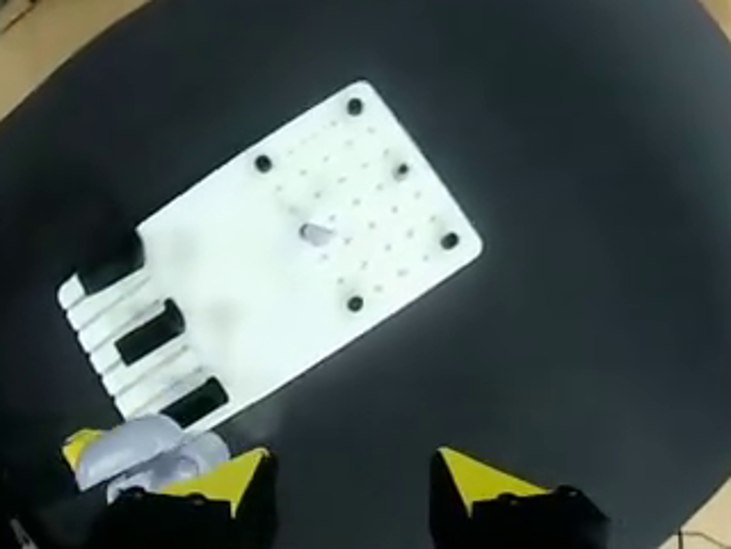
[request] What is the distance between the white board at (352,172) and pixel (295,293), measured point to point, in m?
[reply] 0.096 meters
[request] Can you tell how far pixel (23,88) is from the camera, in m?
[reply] 1.137 meters
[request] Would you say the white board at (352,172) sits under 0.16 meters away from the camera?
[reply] no
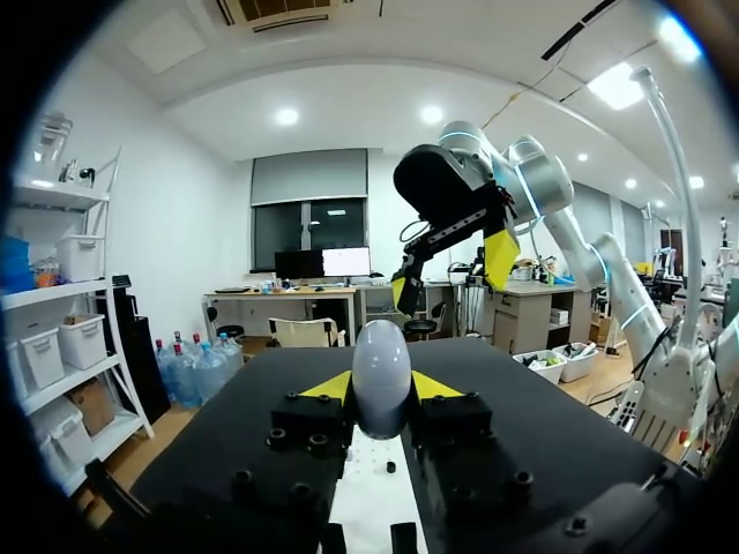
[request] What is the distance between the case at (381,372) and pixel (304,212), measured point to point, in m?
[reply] 3.187 meters
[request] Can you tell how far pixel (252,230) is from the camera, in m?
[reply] 2.913 meters
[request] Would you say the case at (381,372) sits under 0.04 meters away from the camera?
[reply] no
